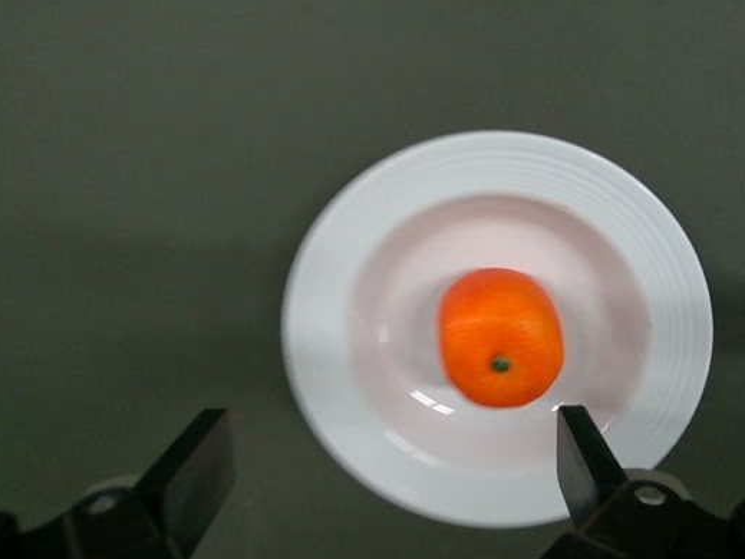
left or right to line up w/ the plate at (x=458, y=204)?
[A] right
[B] left
[A] right
left or right to line up w/ the fruit?
[A] right
[B] left
[A] right
How far does the hand need to go straight ahead to be even with the plate?
[A] 7 centimeters
[B] 4 centimeters
[C] 13 centimeters
[C] 13 centimeters
Robot, how far up or down in your own frame do you need to shift to line up with the plate?
[A] 7 centimeters up
[B] 7 centimeters down
[A] 7 centimeters up
